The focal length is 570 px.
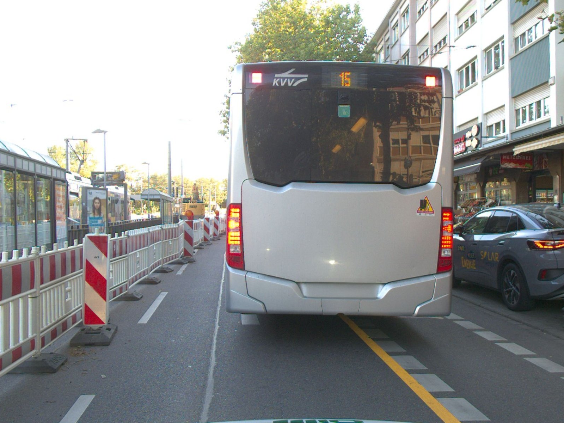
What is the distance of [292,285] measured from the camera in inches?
239

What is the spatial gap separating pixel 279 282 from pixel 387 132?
6.25ft

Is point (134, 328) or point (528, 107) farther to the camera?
point (528, 107)

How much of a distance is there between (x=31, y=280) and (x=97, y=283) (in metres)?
1.49

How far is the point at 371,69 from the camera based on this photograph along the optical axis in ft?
20.2

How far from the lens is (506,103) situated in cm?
2288

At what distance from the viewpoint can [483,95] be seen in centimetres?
2620

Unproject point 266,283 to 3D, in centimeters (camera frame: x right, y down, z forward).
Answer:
(-16, 73, 605)

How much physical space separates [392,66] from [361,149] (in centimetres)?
93

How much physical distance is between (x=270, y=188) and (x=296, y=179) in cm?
29

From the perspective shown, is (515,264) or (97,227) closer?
(515,264)

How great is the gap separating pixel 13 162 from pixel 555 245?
10581mm

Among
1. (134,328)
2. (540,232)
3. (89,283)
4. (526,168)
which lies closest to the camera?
(89,283)

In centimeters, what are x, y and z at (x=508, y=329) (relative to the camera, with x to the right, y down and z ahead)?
(306, 151, 767)

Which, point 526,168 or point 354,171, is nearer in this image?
point 354,171

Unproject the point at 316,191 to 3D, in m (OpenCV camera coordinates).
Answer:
(0.37, -0.21, 6.06)

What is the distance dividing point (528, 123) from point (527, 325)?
1567 cm

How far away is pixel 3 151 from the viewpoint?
38.0 ft

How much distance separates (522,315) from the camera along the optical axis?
8.46m

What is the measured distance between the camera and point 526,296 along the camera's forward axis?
8552mm

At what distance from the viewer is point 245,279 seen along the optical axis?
6.08 m

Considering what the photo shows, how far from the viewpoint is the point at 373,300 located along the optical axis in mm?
6098

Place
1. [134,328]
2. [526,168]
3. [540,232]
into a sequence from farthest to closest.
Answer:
1. [526,168]
2. [540,232]
3. [134,328]
